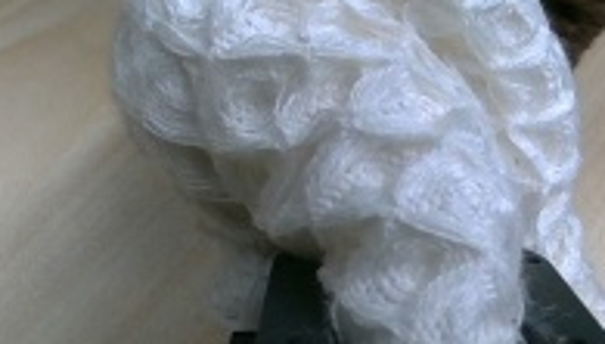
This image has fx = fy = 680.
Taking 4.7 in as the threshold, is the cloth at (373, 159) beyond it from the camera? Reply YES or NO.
NO
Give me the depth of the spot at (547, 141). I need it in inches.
I'd estimate 3.6 in.
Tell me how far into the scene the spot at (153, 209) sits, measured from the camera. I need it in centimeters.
It's roughly 15.6 cm from the lens.
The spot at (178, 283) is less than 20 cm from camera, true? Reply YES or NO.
YES
